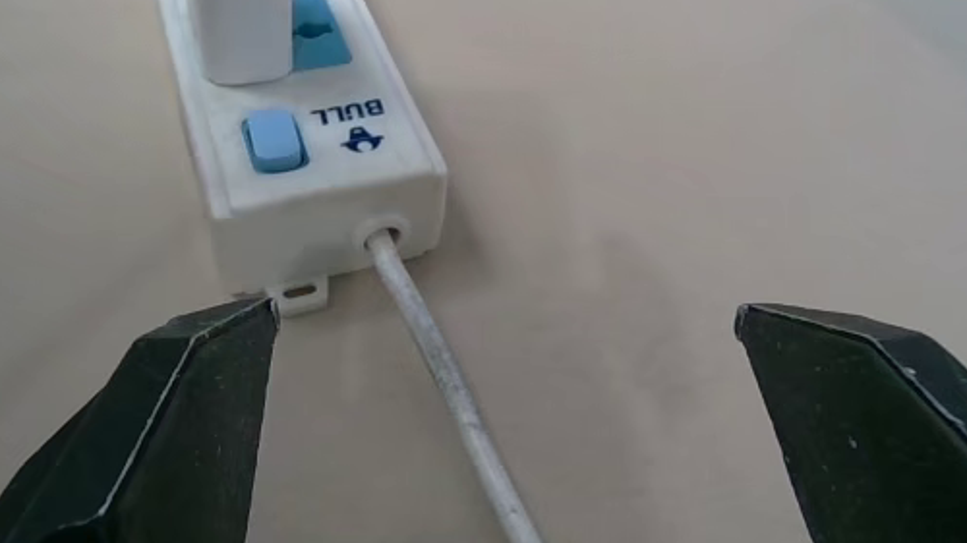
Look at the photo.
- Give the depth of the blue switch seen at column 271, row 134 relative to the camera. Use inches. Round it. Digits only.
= 7
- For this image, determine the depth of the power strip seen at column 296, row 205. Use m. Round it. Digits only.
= 0.17
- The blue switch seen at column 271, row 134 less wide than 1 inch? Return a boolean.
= True
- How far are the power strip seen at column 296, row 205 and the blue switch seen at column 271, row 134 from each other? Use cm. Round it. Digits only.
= 2
